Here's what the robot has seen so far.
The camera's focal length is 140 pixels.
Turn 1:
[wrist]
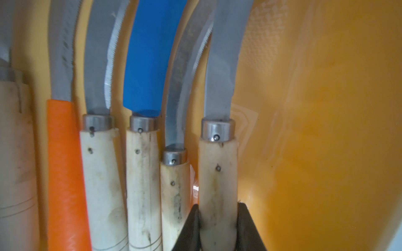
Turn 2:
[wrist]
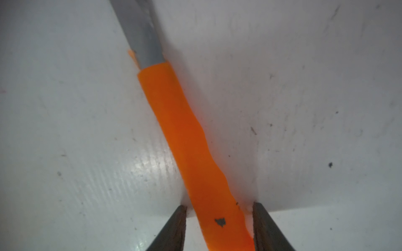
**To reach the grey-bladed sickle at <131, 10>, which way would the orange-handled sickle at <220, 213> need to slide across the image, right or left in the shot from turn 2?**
Left

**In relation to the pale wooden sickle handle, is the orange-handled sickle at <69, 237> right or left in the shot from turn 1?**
Left

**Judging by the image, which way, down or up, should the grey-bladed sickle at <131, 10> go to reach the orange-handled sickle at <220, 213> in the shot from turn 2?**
Down

